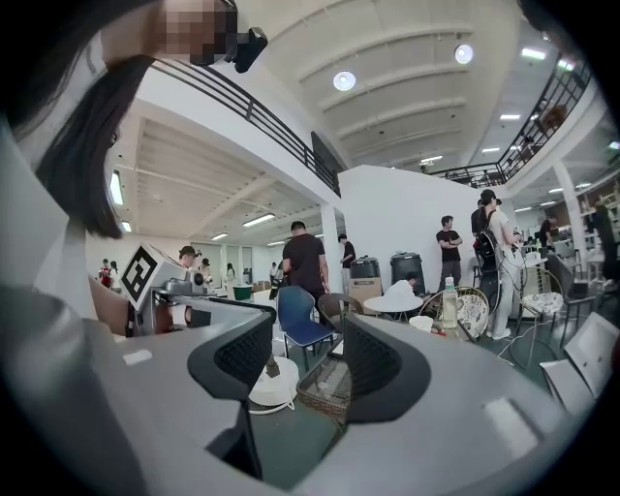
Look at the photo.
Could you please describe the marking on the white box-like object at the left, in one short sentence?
It has a black square marker with a white pattern inside it.
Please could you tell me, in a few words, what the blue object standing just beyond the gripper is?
A blue chair.
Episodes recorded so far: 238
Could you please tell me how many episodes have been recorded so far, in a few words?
238 episodes
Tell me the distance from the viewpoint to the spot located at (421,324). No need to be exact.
approx. 0.5 m
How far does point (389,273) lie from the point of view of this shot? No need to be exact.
approx. 3.1 m
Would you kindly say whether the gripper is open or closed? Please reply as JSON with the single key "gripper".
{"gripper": "open"}
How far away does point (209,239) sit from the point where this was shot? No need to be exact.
approx. 5.5 m
